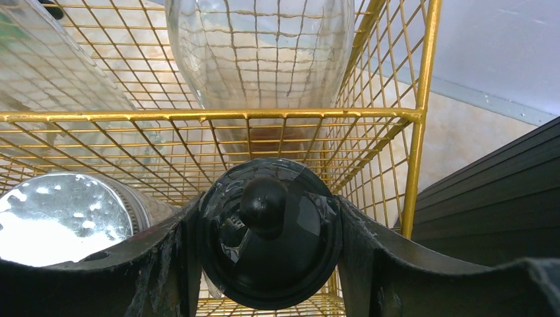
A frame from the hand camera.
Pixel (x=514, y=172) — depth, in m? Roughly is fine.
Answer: 0.14 m
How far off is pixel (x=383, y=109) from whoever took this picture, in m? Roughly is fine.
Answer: 0.10 m
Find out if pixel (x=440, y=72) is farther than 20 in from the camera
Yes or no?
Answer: no
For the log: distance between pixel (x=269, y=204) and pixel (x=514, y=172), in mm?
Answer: 139 mm
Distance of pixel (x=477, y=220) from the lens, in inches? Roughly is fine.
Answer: 6 in
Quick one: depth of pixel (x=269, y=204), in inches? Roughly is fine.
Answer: 3 in
